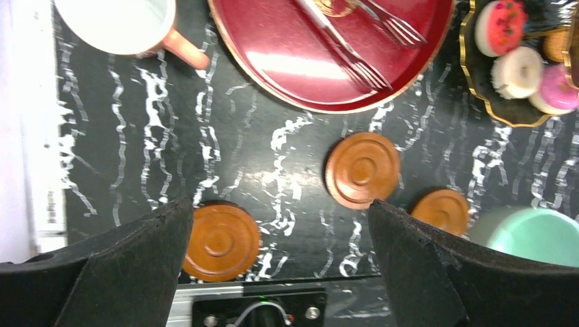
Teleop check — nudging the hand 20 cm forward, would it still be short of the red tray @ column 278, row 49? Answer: Yes.
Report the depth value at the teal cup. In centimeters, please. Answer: Approx. 26.1 cm.
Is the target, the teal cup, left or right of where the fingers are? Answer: Right.
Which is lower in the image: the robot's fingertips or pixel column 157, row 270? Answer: Pixel column 157, row 270.
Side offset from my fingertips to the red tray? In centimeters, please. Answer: 0.5 cm to the left.
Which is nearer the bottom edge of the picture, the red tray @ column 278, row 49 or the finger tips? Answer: The finger tips.
